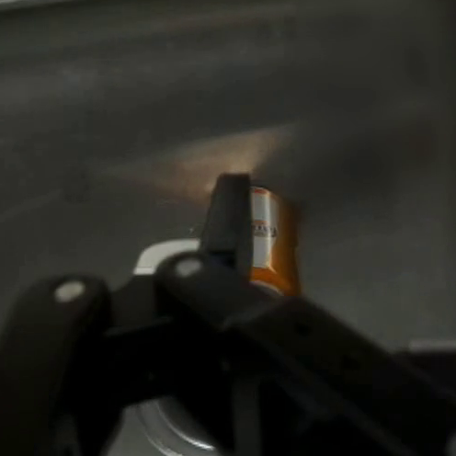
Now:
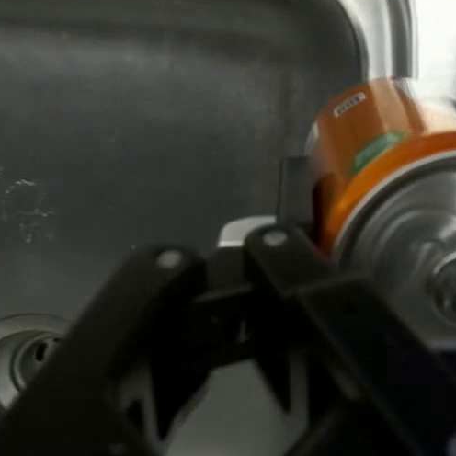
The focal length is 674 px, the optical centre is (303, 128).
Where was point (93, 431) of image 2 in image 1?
on the gripper
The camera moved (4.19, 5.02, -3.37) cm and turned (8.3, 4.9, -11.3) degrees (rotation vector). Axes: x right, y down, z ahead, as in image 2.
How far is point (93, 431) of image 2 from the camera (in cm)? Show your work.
Same point in image 1: it moves with the camera, so can't triangulate
Depth by eye ≈ 8.2 cm
